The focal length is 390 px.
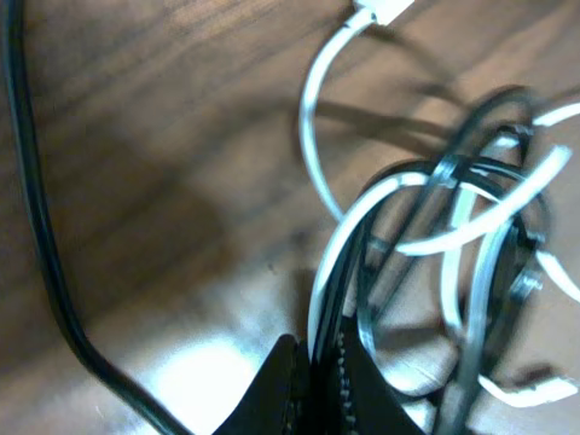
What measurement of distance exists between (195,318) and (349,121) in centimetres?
8.0

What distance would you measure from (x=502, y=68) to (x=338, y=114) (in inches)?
3.02

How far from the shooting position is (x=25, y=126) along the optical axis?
104 mm

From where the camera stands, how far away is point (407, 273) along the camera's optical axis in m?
0.143

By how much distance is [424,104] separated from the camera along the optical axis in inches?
5.54

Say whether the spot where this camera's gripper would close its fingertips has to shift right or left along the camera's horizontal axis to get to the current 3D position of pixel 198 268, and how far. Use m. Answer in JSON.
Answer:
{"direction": "left", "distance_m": 0.033}

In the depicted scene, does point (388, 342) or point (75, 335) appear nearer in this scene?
point (75, 335)

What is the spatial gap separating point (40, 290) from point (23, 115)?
1.78 inches

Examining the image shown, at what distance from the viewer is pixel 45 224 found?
106 millimetres

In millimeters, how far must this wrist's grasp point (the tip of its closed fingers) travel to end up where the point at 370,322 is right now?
48

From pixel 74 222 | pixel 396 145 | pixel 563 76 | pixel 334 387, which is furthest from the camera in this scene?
pixel 563 76

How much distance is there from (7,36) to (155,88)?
35 mm

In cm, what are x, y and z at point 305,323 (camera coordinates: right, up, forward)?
(0.5, -3.5, 13.0)

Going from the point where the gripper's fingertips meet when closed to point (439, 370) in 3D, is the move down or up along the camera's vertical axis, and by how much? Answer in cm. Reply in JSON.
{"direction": "down", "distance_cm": 2.6}

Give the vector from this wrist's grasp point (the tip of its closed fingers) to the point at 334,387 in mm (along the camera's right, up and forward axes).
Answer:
(3, -2, -13)

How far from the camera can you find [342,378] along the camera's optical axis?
0.075 meters

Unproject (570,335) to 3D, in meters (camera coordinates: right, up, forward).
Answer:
(0.130, -0.055, 0.171)

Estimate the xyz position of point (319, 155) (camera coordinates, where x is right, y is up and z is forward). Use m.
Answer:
(0.010, 0.020, 0.129)

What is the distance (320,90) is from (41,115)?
0.079 metres

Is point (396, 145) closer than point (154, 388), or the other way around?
point (154, 388)

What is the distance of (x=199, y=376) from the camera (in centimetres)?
12.0

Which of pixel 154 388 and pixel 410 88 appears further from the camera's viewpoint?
pixel 410 88

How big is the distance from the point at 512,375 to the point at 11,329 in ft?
0.589

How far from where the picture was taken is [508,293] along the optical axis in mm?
156

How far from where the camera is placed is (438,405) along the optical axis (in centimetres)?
15.0

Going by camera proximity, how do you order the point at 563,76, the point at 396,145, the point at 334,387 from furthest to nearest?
the point at 563,76, the point at 396,145, the point at 334,387

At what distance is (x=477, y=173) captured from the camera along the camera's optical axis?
0.142m
